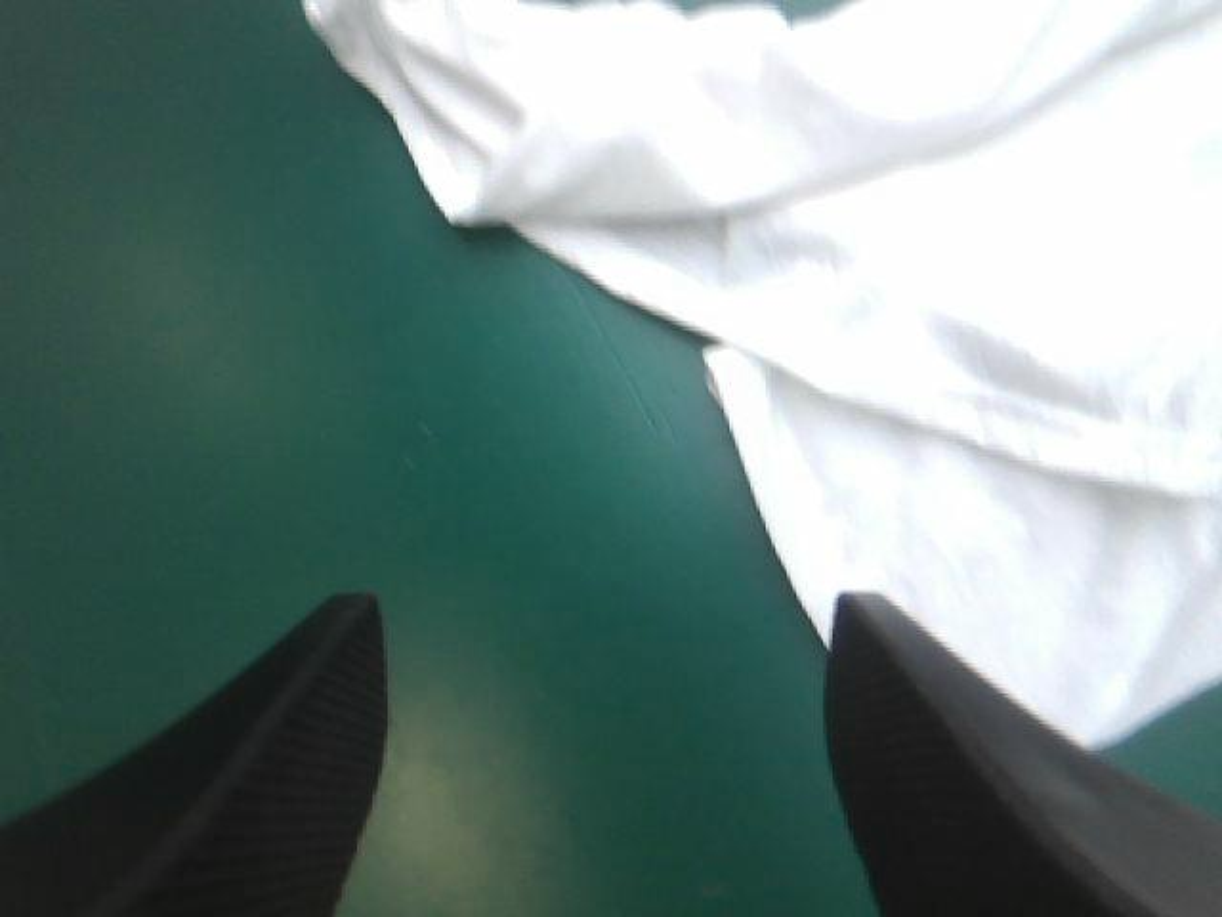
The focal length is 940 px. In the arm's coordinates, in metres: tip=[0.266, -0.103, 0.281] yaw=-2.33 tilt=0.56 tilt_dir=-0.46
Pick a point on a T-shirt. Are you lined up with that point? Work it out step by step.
T-shirt: at (917, 289)
Spot straight below the gripper: (720, 602)
Offset right in the image ≈ 0.071 m
Offset up in the image ≈ 0.101 m
Image right, in the arm's axes = (cos(yaw), sin(yaw)) = (cos(-2.33), sin(-2.33)) = (-0.688, -0.725)
Image up, in the arm's axes = (-sin(yaw), cos(yaw)) = (0.725, -0.688)
Move = offset right × image right + offset up × image up = 0.071 × (-0.688, -0.725) + 0.101 × (0.725, -0.688) = (0.024, -0.121) m
Goal = tip + move = (0.266, -0.103) + (0.024, -0.121) = (0.290, -0.224) m
Length of the move = √(0.024² + (-0.121)²) = 0.123 m
Lined up (within 0.02 m)? 0.123 ≥ 0.02, so no
